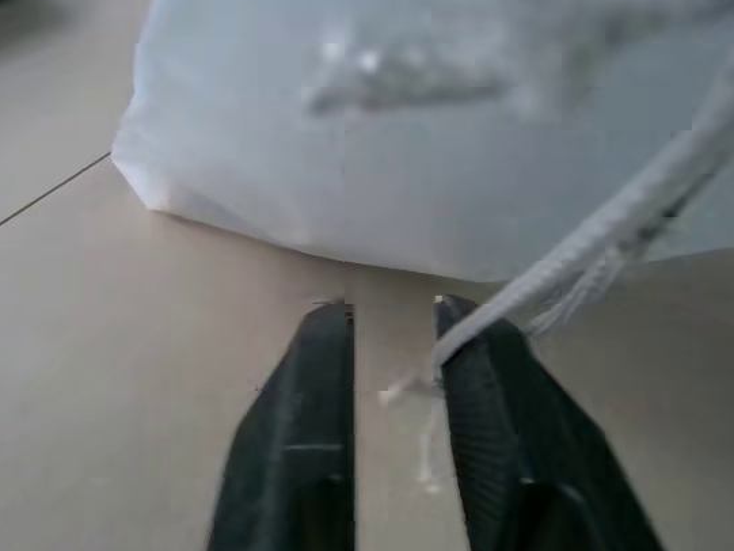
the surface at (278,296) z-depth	17.9 cm
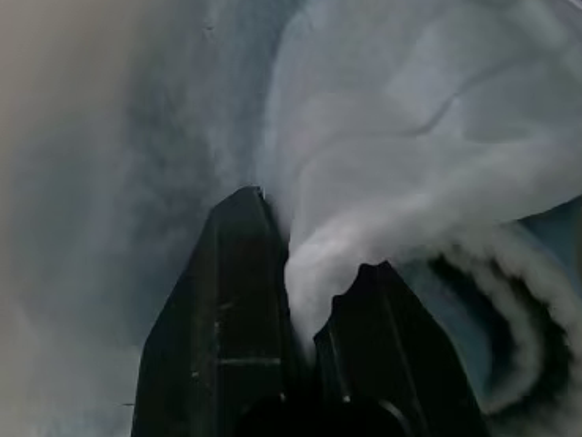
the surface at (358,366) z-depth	6.3 cm
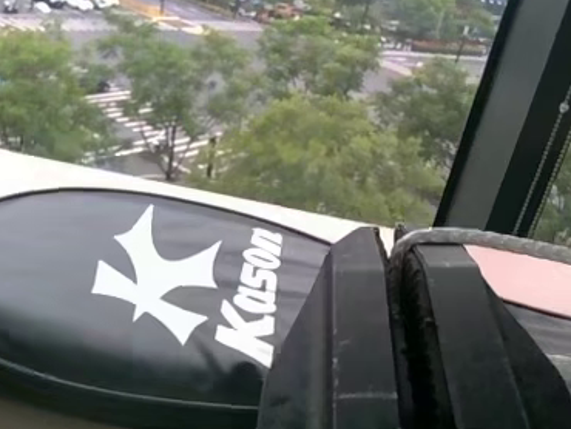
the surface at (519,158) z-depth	77.9 cm
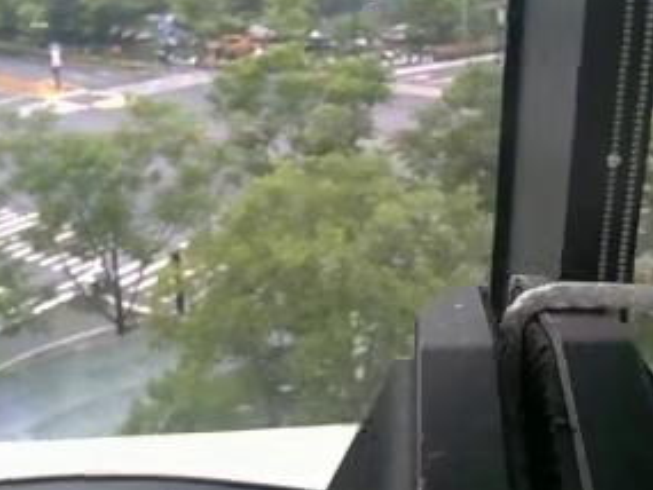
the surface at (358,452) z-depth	7.5 cm
